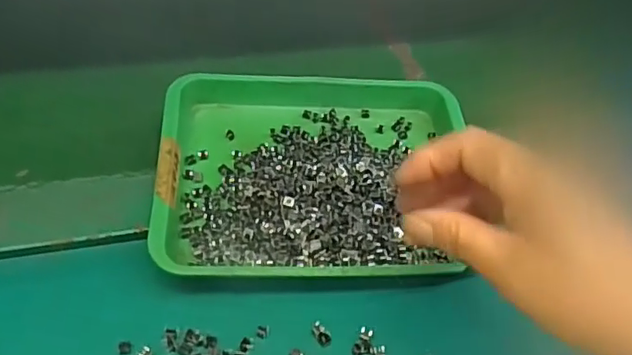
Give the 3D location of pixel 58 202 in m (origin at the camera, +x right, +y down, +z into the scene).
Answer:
(-0.177, 0.017, 0.386)

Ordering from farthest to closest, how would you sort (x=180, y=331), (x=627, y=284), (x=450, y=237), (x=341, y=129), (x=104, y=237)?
(x=341, y=129) → (x=104, y=237) → (x=180, y=331) → (x=450, y=237) → (x=627, y=284)

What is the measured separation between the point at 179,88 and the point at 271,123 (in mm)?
71

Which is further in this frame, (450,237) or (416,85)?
(416,85)

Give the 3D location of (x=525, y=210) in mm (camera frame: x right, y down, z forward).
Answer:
(85, 14, 229)

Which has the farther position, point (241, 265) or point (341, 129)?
point (341, 129)

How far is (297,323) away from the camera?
12.73 inches

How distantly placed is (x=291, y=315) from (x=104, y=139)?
0.796 ft

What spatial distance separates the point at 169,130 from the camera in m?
0.385

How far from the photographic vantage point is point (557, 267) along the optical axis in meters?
0.224

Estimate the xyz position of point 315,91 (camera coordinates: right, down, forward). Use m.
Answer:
(0.000, -0.065, 0.427)

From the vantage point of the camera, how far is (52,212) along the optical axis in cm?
38.7

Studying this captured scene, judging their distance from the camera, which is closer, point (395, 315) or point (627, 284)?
point (627, 284)

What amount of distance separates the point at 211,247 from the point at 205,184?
5.0 cm

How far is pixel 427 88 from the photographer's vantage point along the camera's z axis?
0.439 meters

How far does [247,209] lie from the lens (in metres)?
0.364

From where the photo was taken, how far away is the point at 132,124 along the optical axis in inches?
19.28

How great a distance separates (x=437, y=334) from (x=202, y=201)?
6.65 inches

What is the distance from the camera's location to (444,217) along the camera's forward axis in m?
0.256

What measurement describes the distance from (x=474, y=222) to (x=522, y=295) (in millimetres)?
36

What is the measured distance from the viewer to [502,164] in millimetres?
233

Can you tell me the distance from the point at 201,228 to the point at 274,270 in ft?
0.194

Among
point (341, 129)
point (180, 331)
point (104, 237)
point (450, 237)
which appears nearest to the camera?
point (450, 237)
